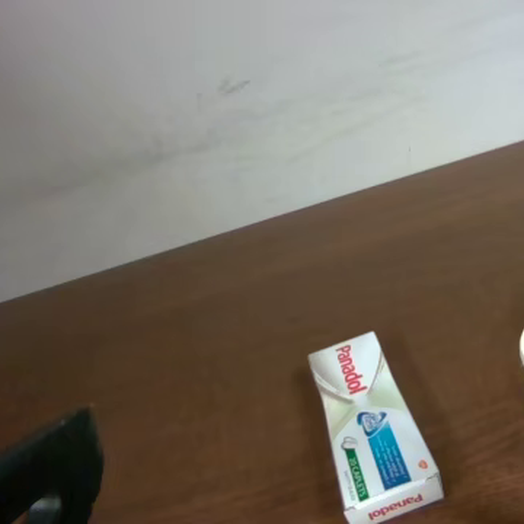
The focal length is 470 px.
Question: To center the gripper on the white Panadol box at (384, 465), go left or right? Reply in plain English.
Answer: Aligning the TCP with the white Panadol box requires a shift to the right.

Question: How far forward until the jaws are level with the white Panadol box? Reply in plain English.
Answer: The approach depth from the fingertips to the white Panadol box is about 105 mm.

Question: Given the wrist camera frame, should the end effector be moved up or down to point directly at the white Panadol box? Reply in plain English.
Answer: To be aimed dead at the white Panadol box, I should move in my camera view down.

